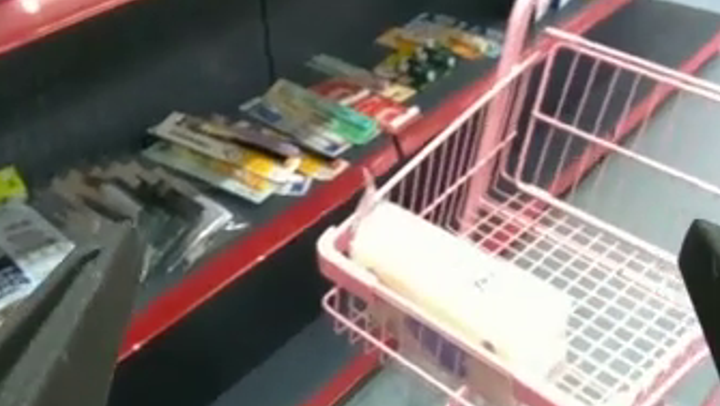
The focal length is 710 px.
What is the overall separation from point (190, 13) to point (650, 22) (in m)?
1.409

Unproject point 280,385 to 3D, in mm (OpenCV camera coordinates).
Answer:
(-143, 326, 1237)

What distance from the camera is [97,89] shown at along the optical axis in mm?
1041

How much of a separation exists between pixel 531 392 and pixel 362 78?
835mm

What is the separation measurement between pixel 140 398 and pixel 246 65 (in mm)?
580

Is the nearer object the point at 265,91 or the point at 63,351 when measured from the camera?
the point at 63,351

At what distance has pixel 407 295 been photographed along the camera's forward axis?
2.025 feet

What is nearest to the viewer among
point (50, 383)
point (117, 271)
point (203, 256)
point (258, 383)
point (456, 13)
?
point (50, 383)

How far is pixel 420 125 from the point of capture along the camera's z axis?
1.194 meters

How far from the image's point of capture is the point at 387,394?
4.405ft

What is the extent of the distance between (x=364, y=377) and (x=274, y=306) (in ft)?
0.738

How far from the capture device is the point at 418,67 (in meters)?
1.296

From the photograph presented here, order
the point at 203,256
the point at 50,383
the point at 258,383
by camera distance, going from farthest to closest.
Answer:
1. the point at 258,383
2. the point at 203,256
3. the point at 50,383

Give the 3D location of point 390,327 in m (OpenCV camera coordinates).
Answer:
(0.027, 0.118, 0.661)

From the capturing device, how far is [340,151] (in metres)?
1.122

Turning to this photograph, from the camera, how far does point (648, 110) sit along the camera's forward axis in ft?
6.120

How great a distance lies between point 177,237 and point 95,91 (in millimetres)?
265

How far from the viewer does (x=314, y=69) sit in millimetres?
1310

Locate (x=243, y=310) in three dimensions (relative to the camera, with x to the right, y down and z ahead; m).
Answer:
(-0.202, 0.188, 1.217)

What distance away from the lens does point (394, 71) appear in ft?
4.245

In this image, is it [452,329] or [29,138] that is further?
[29,138]

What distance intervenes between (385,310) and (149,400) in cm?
64.0
